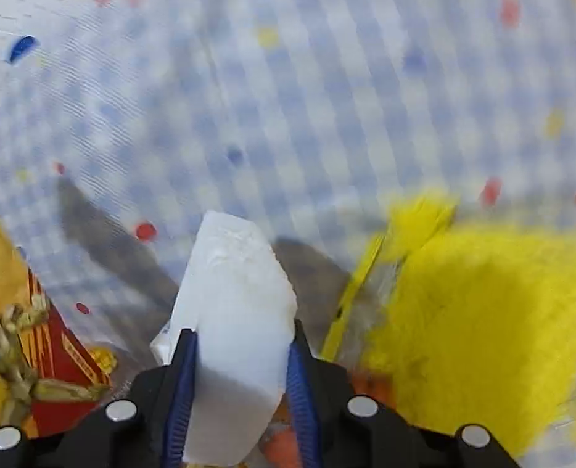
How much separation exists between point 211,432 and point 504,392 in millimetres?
177

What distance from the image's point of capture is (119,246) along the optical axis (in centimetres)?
27.8

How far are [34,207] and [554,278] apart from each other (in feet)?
1.336

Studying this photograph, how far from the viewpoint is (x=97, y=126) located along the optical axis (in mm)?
247

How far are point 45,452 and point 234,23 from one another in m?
0.248

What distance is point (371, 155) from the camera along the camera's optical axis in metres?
0.240

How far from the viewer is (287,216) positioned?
0.263 metres

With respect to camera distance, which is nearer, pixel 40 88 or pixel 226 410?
pixel 226 410

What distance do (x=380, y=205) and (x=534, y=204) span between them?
0.389 feet

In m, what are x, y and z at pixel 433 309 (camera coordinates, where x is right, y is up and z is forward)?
(0.091, -0.046, 0.220)

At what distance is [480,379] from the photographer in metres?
0.196

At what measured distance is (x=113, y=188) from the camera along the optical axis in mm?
260

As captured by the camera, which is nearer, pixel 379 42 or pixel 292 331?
pixel 292 331

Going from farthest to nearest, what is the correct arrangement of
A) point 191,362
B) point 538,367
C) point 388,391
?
point 388,391 > point 538,367 > point 191,362

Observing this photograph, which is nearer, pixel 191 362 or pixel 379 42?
pixel 191 362

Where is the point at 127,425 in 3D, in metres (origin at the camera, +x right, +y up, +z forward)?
(-0.032, -0.040, 0.066)

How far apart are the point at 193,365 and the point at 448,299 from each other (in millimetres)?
171

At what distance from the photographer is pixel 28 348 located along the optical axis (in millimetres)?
147

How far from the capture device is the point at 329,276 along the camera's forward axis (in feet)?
0.928

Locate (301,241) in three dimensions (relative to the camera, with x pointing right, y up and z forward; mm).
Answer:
(9, -5, 271)

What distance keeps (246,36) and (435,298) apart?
0.203 metres

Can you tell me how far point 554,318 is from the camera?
0.621 ft

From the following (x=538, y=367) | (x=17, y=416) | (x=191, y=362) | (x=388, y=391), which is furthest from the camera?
(x=388, y=391)
